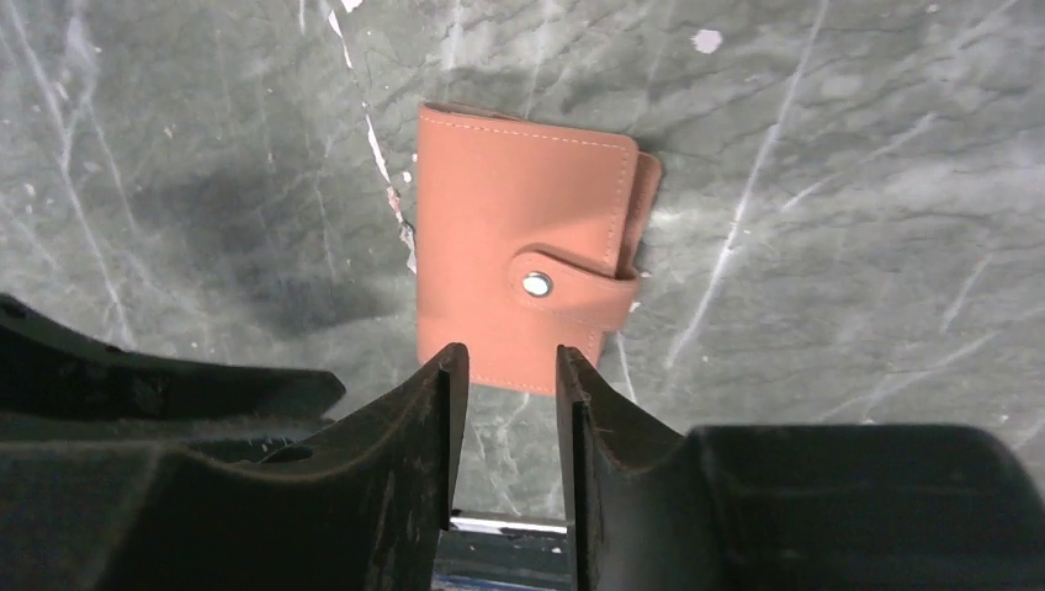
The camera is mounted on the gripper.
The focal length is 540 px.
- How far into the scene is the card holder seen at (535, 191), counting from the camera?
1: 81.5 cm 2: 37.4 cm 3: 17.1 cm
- 3
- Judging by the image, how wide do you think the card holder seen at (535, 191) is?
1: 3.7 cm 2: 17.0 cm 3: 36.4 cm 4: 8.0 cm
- 4
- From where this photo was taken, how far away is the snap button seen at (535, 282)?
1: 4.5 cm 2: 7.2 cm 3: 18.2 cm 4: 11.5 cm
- 3
